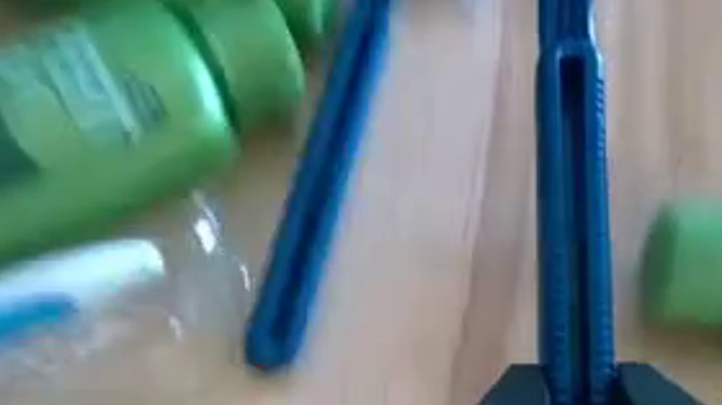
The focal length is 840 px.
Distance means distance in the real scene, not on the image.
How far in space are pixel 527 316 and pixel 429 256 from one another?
0.89 inches

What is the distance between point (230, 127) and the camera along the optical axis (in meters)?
0.165

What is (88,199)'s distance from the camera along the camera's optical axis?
0.154m

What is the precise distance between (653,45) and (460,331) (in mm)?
90

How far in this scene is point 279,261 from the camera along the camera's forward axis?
16.3 centimetres

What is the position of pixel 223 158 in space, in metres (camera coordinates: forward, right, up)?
(0.164, -0.025, 0.008)

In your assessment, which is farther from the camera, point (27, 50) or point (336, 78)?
point (336, 78)

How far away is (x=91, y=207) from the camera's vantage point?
15.6 centimetres

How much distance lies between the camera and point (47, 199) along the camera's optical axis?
152 millimetres

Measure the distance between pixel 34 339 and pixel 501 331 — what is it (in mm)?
82

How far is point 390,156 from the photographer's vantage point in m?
0.178

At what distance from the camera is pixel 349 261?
0.542 ft

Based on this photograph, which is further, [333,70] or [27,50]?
[333,70]

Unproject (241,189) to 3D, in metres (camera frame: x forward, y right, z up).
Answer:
(0.173, -0.023, 0.002)

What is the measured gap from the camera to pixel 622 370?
0.318 ft

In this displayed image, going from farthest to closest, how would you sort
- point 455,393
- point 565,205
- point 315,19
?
point 315,19 → point 455,393 → point 565,205

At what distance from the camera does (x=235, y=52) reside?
0.167m

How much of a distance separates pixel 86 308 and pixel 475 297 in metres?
0.070

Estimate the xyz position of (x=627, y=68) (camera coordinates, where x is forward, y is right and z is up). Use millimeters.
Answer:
(192, 63, 32)

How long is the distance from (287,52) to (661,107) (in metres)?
0.085

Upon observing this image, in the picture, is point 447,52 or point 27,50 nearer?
point 27,50

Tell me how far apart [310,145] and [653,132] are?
76 millimetres

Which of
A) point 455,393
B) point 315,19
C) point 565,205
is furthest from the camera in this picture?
point 315,19
